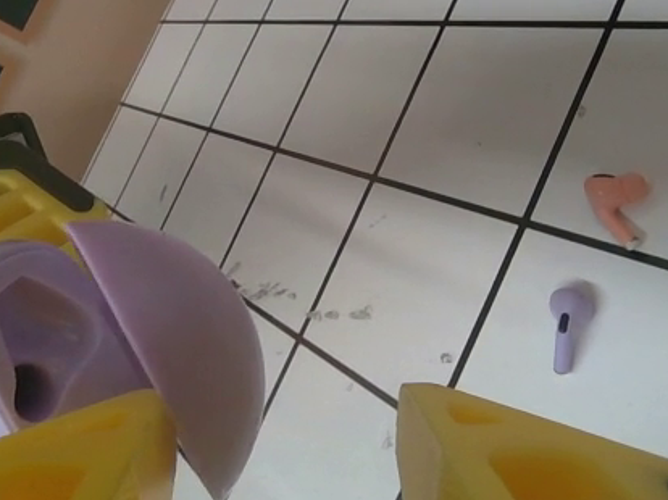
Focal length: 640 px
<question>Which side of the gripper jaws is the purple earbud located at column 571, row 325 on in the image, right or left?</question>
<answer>Right.</answer>
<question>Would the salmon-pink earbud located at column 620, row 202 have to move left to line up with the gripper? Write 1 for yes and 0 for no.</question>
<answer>1</answer>
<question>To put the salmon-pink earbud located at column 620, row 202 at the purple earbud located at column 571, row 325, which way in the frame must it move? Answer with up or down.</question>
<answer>Down.</answer>
